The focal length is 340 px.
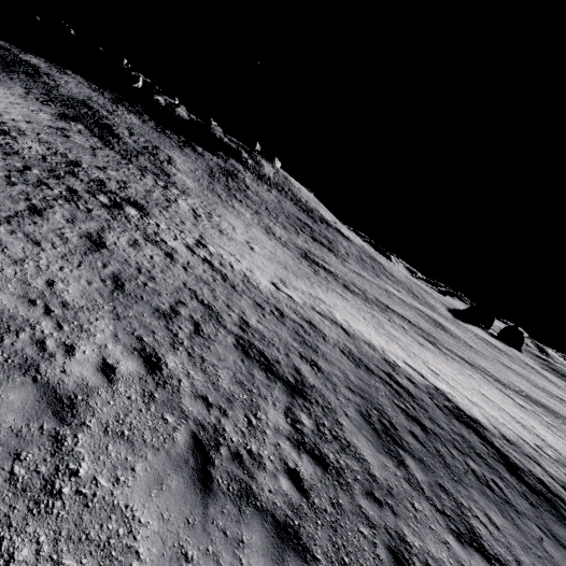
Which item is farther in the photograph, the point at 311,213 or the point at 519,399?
the point at 311,213

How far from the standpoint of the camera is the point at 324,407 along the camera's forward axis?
9.67m

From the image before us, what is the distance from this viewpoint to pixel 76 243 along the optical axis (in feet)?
33.9

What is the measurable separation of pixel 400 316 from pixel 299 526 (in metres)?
30.4

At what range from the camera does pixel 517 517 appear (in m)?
10.1

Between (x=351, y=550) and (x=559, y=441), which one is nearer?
(x=351, y=550)

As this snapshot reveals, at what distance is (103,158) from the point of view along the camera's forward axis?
25722mm

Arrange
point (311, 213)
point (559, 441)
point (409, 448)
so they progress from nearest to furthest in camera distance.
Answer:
point (409, 448) < point (559, 441) < point (311, 213)

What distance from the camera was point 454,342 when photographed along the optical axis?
38158 millimetres

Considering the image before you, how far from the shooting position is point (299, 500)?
20.9 feet

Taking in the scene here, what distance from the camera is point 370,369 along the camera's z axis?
1434 centimetres

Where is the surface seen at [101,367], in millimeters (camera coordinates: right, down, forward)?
(-3421, 1579, 6462)

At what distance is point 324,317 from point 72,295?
40.6ft

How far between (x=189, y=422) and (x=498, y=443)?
13561 mm

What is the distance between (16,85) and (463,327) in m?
68.4

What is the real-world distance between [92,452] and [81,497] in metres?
0.65

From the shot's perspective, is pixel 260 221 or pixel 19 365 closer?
pixel 19 365

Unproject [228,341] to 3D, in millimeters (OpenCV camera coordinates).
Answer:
(-1577, 1670, 9969)

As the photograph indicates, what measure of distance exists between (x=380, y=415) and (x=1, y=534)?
9.60 meters

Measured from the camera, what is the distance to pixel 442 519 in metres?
8.25

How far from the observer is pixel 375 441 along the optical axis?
9552 millimetres

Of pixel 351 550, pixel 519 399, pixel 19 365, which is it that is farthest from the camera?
pixel 519 399

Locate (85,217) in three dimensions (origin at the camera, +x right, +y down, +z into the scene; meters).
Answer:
(-7.52, -2.49, 12.75)
